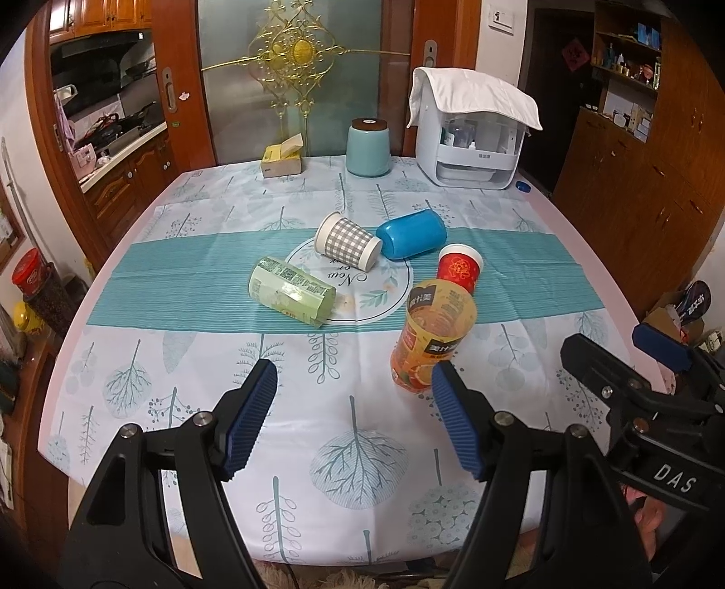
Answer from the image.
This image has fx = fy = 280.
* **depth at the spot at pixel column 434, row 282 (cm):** 30.8
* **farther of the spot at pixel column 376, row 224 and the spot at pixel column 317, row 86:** spot at pixel column 317, row 86
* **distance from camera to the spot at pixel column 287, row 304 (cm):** 40.5
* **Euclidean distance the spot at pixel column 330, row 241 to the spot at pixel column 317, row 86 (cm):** 67.8
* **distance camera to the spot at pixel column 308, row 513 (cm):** 24.7
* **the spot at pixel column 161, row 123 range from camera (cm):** 174.5
